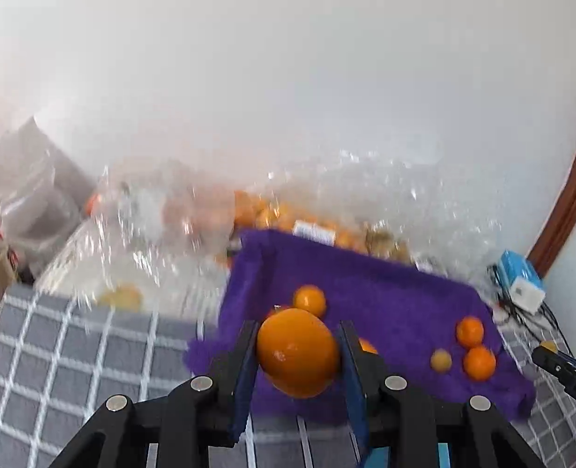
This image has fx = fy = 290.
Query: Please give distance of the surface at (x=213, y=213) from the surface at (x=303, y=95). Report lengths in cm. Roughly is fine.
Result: 22 cm
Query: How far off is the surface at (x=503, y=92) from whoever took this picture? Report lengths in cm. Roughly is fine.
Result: 38 cm
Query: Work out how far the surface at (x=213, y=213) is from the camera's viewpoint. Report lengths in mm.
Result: 341 mm
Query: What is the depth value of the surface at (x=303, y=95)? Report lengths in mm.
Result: 400 mm
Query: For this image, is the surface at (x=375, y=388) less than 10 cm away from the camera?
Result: yes
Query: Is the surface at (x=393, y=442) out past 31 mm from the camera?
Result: yes
